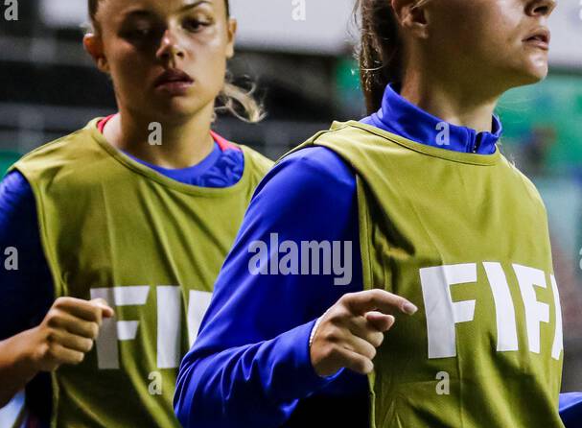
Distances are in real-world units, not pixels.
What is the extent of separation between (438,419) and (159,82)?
3.53 ft

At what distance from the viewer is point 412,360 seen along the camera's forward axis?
94.6 inches

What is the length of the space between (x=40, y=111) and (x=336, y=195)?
423 inches

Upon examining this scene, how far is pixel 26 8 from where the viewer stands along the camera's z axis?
1481cm

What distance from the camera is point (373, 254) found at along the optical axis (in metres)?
2.40

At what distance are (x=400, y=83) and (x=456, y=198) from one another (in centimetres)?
27

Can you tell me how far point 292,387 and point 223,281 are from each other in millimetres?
275

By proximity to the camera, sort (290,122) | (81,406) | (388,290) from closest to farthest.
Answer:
(388,290) → (81,406) → (290,122)

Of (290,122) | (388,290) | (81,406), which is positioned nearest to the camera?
(388,290)

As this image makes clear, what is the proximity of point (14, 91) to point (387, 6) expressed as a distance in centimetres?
1061

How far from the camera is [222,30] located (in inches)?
129

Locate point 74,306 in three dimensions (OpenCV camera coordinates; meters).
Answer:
(-0.36, 0.15, 2.85)

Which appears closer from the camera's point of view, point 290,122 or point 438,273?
point 438,273

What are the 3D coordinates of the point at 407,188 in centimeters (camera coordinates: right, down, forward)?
(17, -4, 247)

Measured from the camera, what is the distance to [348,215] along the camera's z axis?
2.41 m

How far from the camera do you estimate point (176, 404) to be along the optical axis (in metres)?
2.44

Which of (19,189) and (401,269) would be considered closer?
(401,269)

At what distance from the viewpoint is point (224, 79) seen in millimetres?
3430

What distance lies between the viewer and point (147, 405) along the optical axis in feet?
10.1

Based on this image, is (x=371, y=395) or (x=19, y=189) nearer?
(x=371, y=395)

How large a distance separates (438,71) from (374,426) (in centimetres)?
57

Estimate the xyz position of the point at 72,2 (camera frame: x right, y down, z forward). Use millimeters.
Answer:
(-1995, -1926, 15744)

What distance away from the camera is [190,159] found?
3.31 meters
